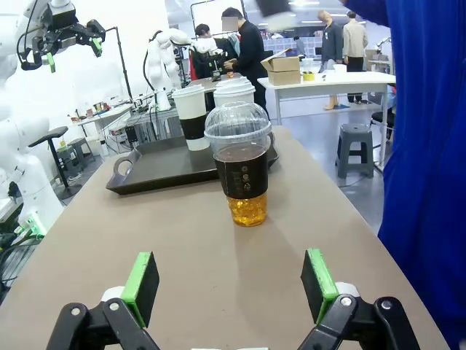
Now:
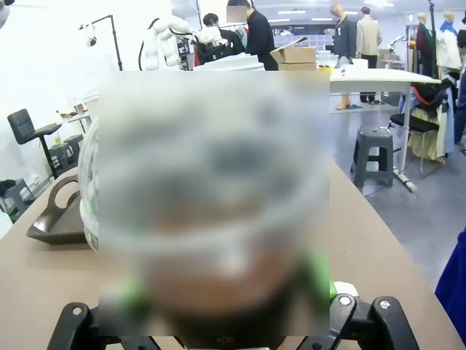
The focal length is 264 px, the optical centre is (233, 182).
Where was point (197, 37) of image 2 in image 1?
[195, 47]
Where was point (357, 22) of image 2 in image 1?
[344, 26]
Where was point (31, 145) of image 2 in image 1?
[39, 148]
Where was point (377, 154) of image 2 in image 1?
[359, 148]
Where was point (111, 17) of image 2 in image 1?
[116, 28]
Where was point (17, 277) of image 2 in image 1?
[102, 213]
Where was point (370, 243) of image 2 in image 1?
[312, 177]
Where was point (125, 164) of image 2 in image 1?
[221, 123]
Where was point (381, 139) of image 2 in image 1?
[361, 135]
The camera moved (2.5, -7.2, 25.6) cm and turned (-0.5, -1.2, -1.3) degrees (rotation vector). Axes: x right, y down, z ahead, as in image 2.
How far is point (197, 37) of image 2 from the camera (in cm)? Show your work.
Same point in image 1: (195, 47)
Lens distortion: too large to triangulate
Depth ≈ 195.0 cm
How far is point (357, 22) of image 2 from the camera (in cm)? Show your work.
Same point in image 1: (344, 26)
Lens distortion: too large to triangulate
Depth ≈ 348.2 cm
